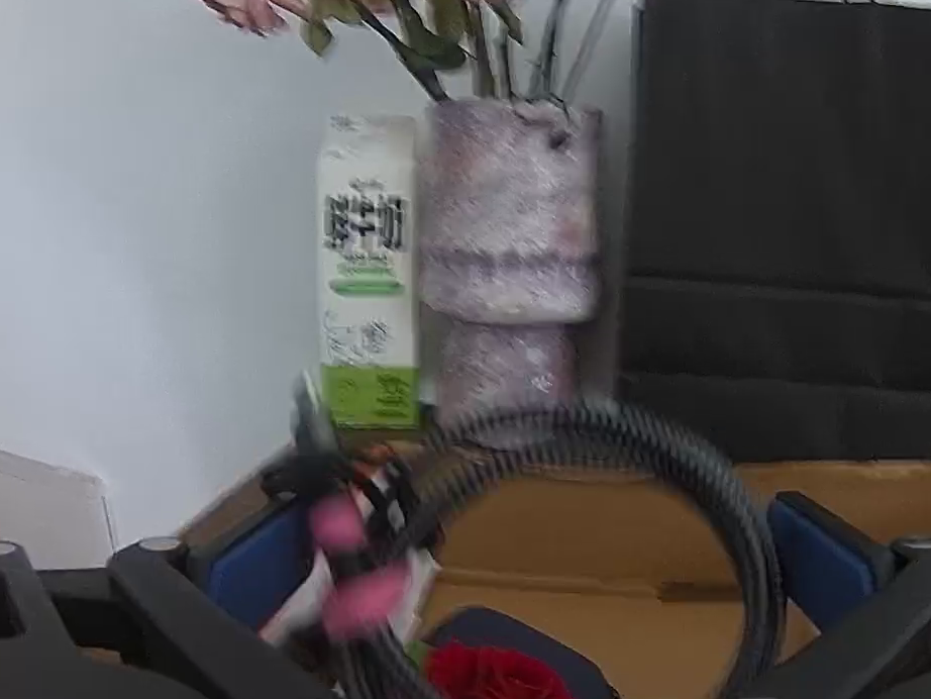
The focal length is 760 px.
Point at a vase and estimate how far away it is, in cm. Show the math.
Pixel: (511, 228)
Edges: (421, 259), (597, 259)
Apparent size = 597 - 421 = 176 px
True size ≈ 12.0 cm
Distance from the camera = focal length * true size / apparent size = 760 * 12.0 / 176 = 51.8 cm
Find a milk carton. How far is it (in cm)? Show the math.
Pixel: (366, 160)
Edges: (367, 117), (368, 426)
Apparent size = sqrt((368 - 367)^2 + (426 - 117)^2) = 309 px
True size ≈ 23.1 cm
Distance from the camera = focal length * true size / apparent size = 760 * 23.1 / 309 = 56.8 cm
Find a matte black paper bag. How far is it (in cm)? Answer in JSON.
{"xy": [814, 146], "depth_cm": 45.9}
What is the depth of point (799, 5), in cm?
45.2
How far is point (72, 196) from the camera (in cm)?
68.3
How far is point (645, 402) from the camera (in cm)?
49.6
